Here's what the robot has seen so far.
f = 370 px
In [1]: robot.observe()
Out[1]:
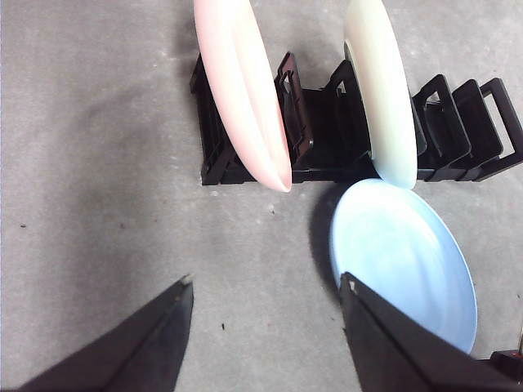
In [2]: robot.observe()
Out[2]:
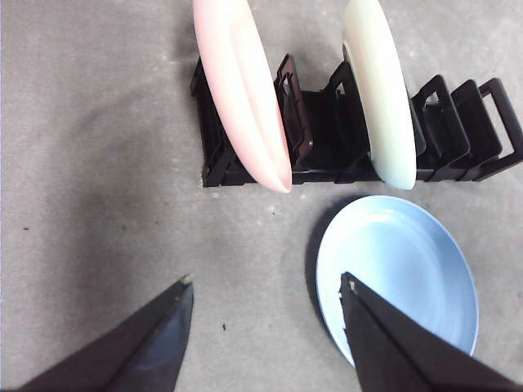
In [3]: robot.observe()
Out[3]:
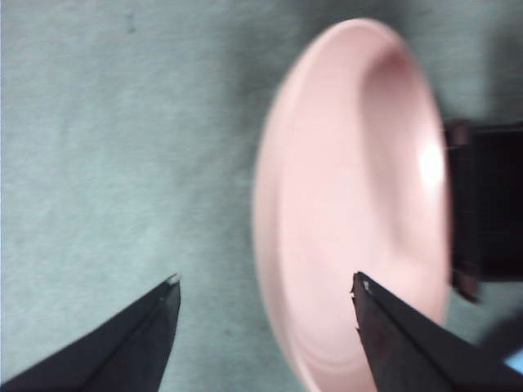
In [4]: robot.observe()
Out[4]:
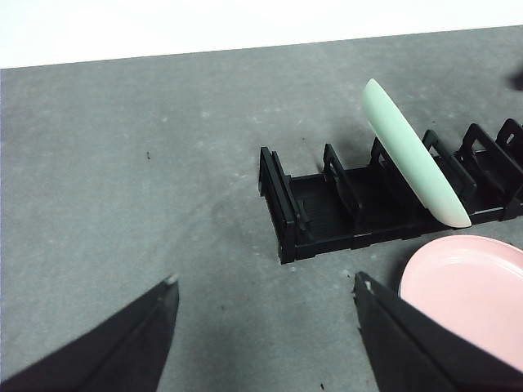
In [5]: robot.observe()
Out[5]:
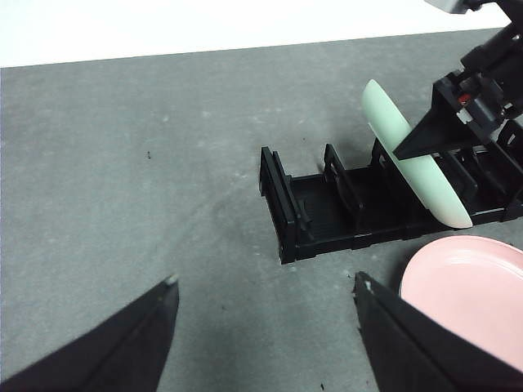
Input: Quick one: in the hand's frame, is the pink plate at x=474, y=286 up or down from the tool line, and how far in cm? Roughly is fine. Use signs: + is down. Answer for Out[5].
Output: 17
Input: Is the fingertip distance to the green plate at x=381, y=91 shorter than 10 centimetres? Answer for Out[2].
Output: no
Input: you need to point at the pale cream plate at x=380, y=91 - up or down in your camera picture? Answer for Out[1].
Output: up
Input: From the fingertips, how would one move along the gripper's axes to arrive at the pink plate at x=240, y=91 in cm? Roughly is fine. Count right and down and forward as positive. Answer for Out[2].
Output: -2, -5, 14
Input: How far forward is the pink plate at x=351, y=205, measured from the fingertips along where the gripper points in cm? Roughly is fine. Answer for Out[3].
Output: 12
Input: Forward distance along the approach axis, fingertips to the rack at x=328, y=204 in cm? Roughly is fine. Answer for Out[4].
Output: 34
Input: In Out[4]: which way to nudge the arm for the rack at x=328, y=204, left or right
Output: right
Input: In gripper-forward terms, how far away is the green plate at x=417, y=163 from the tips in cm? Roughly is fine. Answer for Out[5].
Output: 23
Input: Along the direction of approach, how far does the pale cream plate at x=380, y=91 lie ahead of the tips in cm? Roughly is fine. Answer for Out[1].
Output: 20
